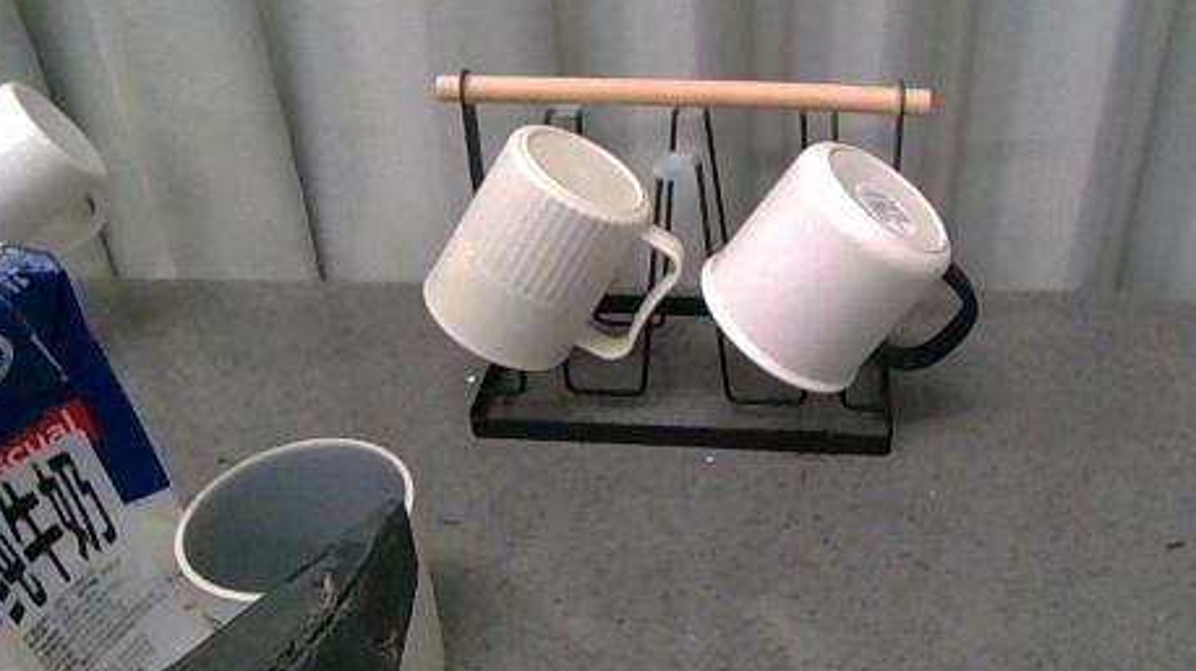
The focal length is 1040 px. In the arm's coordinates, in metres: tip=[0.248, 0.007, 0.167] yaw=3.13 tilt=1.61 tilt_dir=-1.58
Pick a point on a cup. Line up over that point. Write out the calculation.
Cup: at (547, 231)
Going straight down, the gripper lands: below the picture
Error right in the picture ≈ -0.101 m
Error up in the picture ≈ 0.355 m
Picture right, in the arm's axes = (cos(yaw), sin(yaw)) = (cos(3.13), sin(3.13)) = (-1.000, 0.012)
Picture up, in the arm's axes = (-sin(yaw), cos(yaw)) = (-0.012, -1.000)
Move = error right · picture right + error up · picture up = -0.101 · (-1.000, 0.012) + 0.355 · (-0.012, -1.000) = (0.097, -0.356) m
New position = tip + move = (0.248, 0.007) + (0.097, -0.356) = (0.345, -0.349) m
Distance to move = √(0.097² + (-0.356)²) = 0.369 m
Already lined up (within 0.02 m)? 0.369 ≥ 0.02, so no
